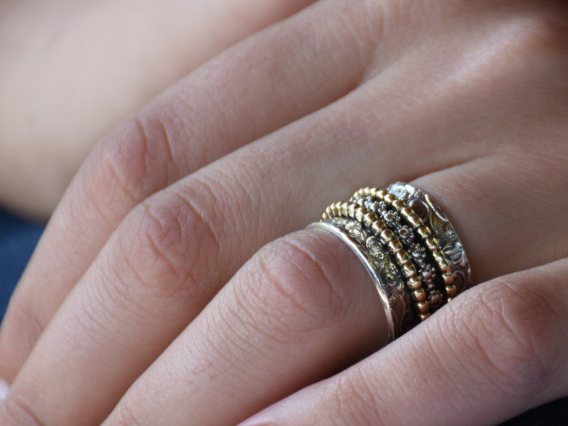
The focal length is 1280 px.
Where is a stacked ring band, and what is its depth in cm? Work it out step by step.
Location: (402, 250)
Endpoints: (357, 191), (444, 304)
Apparent span = √((444 - 357)² + (304 - 191)²) = 143 px
Physical span ≈ 2.0 cm
Distance from the camera = focal length · physical span / apparent span = 1280 · 2.0 / 143 = 17.9 cm
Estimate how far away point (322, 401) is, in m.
0.169
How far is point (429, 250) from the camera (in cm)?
18.0
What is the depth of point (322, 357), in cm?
17.6
